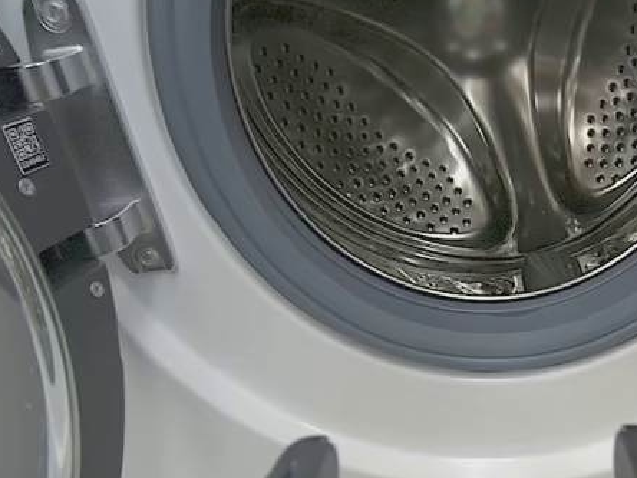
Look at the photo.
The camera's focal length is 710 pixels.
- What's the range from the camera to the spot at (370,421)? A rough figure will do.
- Depth: 17 in.
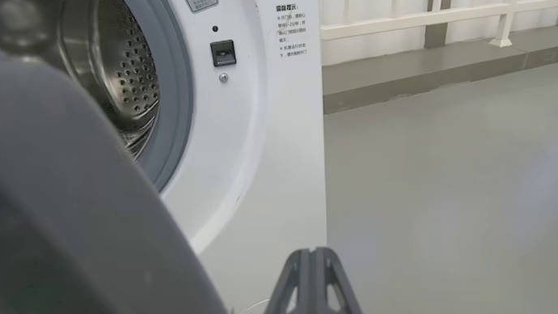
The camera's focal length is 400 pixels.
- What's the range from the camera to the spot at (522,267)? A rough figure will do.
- Depth: 27 in.
